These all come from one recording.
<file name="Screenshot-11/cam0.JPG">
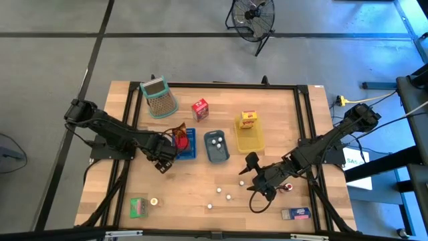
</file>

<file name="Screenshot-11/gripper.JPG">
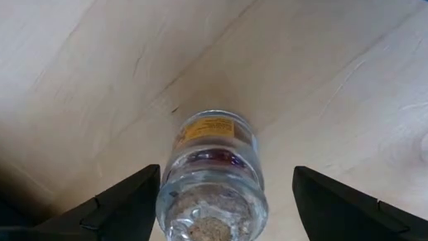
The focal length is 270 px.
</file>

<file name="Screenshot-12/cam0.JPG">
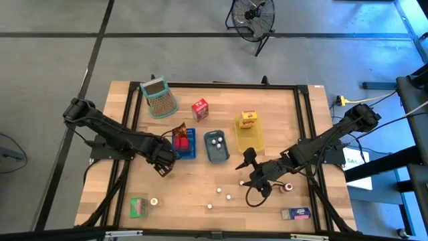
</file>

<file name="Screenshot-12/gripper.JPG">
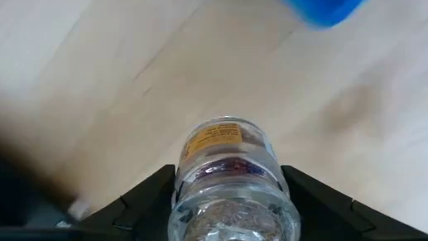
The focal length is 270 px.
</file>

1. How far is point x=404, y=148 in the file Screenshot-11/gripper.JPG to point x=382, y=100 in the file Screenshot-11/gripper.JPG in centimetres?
3.0 centimetres
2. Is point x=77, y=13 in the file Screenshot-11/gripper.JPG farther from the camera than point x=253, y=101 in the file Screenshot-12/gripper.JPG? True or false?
false
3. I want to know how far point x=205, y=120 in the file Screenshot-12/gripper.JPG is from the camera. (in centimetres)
17.6 centimetres
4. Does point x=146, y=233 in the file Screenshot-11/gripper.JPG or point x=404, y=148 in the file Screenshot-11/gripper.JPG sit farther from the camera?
point x=404, y=148 in the file Screenshot-11/gripper.JPG
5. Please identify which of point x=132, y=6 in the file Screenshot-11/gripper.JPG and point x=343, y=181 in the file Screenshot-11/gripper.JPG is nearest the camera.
point x=132, y=6 in the file Screenshot-11/gripper.JPG
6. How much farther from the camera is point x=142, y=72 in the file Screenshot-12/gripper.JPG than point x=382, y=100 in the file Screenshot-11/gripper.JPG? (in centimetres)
4.1 centimetres
